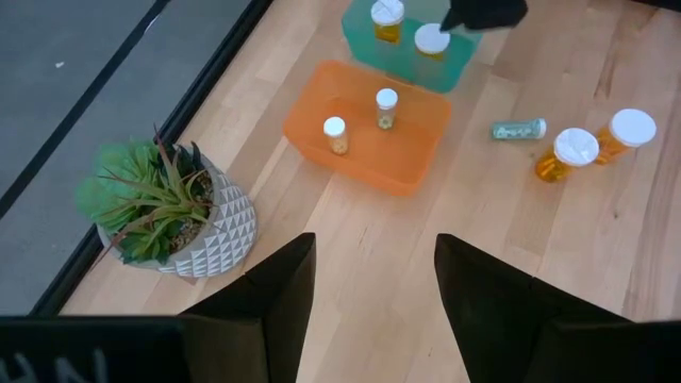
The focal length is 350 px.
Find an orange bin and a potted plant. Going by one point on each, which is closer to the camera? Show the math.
Orange bin: pixel (386, 160), depth ≈ 47.6 cm
Potted plant: pixel (166, 207), depth ≈ 30.8 cm
Comparison: 30.8 < 47.6
Closer to the camera: potted plant
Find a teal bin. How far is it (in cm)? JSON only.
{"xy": [391, 57], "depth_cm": 49.1}
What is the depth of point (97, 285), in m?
0.454
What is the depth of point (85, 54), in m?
1.741
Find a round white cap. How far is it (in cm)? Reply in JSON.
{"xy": [576, 144], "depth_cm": 38.8}
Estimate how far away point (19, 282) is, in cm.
136.7
